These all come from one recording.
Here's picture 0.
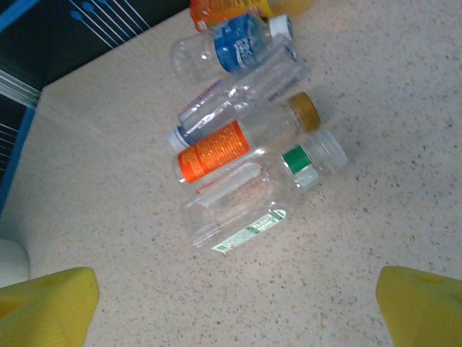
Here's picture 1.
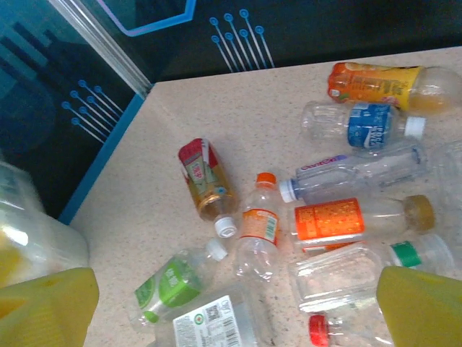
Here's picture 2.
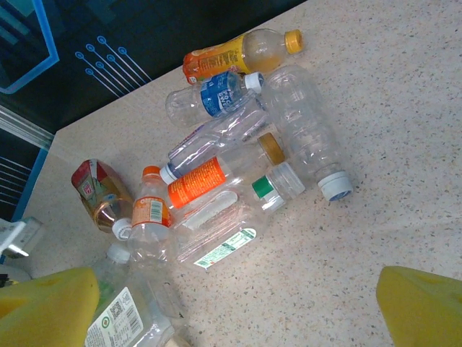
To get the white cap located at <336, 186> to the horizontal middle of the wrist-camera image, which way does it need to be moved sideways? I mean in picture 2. left
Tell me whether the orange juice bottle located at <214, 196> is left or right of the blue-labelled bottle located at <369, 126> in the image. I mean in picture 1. left
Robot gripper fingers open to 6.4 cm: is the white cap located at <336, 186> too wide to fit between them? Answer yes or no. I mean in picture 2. no
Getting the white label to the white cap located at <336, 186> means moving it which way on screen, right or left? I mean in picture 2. right
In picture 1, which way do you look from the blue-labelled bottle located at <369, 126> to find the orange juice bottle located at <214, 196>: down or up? down
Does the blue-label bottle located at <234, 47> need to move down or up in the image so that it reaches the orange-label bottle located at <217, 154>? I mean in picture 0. down
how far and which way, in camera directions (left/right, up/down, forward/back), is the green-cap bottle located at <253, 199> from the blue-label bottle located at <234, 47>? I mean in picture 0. right: 1.6 cm, down: 17.5 cm, back: 7.5 cm
